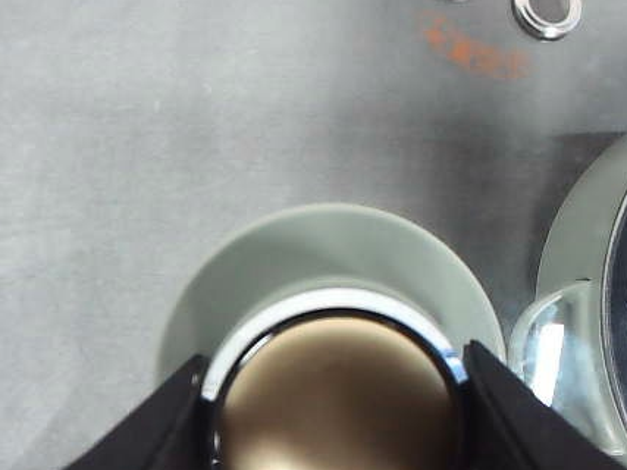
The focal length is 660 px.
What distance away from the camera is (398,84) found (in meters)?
0.438

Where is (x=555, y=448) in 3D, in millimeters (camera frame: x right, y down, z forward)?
(32, 28, 88)

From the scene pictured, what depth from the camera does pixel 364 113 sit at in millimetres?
440

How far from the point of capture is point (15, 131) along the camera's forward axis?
0.476 meters

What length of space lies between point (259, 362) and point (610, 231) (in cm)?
21.8

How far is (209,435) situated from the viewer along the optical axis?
0.108 metres

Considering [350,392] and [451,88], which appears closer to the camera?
[350,392]

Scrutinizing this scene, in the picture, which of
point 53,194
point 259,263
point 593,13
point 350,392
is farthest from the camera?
point 53,194

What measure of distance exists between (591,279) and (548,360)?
0.134ft

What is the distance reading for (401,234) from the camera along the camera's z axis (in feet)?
0.406

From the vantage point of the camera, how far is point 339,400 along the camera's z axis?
0.102 meters

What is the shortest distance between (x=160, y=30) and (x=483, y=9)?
22.3cm

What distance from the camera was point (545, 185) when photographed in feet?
1.367

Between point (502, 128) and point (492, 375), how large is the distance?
34.0 centimetres

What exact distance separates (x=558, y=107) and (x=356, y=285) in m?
0.357

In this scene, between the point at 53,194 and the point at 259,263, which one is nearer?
the point at 259,263

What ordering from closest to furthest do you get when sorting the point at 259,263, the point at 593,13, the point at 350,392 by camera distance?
the point at 350,392
the point at 259,263
the point at 593,13

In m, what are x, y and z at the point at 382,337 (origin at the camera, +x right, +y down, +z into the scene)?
(0.011, 0.016, 0.103)

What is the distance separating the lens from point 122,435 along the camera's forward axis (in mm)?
94

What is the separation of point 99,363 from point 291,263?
1.185ft

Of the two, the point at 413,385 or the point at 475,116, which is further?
the point at 475,116

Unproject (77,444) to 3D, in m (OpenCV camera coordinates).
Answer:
(-0.150, 0.133, 0.442)

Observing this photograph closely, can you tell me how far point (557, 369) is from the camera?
0.293 m
